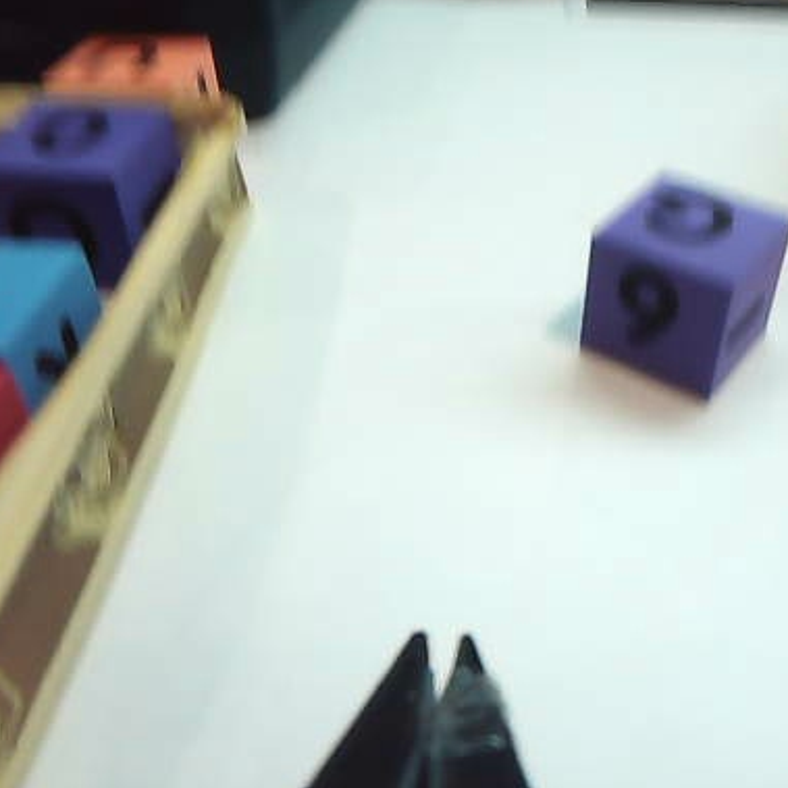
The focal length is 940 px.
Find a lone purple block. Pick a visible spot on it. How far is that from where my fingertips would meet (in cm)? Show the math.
Where the fingertips would meet: at (439, 672), depth ~ 9.5 cm
Lone purple block: at (685, 285), depth ~ 28.8 cm
Forward = object depth - fingertip depth = 28.8 - 9.5 = 19.3 cm
Right of the fingertips ~ 5.6 cm
Down from the fingertips ~ -4.0 cm
Total distance = sqrt(forward**2 + right**2 + down**2) = sqrt(19.3**2 + 5.6**2 + (-4.0)**2) = 20.5 cm
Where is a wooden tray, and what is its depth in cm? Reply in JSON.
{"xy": [100, 458], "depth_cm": 24.8}
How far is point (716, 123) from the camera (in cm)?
48.5
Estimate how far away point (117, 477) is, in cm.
25.6
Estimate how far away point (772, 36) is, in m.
0.591
